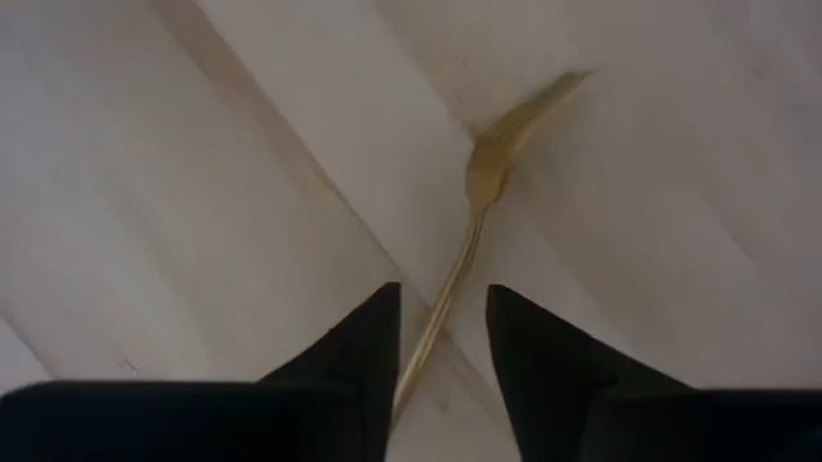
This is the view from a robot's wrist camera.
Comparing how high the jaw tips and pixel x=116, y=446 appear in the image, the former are higher.
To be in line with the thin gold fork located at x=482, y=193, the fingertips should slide 1.3 cm to the right.
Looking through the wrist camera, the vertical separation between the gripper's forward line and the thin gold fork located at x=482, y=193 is 2.0 cm up.
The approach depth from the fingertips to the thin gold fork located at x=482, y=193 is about 4.2 cm.
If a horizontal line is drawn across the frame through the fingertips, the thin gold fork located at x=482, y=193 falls above it.
